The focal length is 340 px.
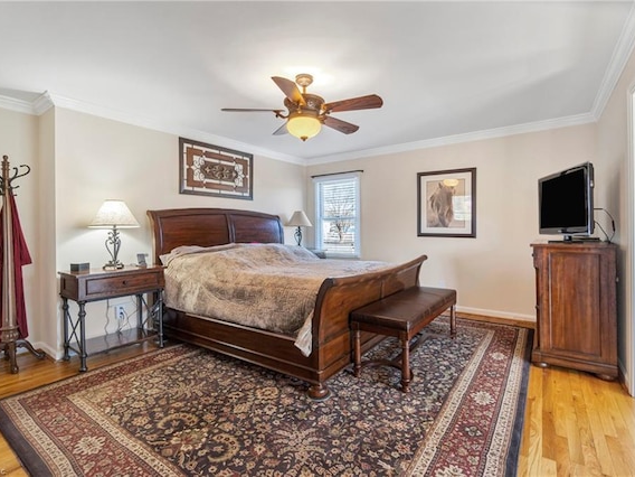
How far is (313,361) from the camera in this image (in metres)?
2.34

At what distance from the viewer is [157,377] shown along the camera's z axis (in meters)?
2.68

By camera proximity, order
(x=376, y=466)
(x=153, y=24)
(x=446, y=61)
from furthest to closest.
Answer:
(x=446, y=61)
(x=153, y=24)
(x=376, y=466)

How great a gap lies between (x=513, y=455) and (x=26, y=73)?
4.18m

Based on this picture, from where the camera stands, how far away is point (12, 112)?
10.4 ft

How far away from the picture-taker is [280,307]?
2.57m

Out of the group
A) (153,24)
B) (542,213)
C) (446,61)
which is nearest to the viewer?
(153,24)

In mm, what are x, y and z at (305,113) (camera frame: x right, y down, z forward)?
(-87, -951, 2561)

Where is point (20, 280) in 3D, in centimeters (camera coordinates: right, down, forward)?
(-266, 38, 308)

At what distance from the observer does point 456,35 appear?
2.16m

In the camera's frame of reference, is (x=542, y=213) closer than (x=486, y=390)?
No

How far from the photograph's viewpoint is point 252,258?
369 centimetres

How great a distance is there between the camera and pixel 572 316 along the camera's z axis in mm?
2641

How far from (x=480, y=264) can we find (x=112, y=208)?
14.0 ft

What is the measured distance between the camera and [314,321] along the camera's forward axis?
2316 mm

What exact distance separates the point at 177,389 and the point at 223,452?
0.90 m

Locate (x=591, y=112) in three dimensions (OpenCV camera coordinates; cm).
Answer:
(297, -136, 355)

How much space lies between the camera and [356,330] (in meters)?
2.60

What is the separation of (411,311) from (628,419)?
140 cm

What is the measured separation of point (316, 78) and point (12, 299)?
3.20 meters

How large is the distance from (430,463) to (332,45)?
8.36 feet

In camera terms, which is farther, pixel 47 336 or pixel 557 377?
pixel 47 336

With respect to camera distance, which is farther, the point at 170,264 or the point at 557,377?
the point at 170,264
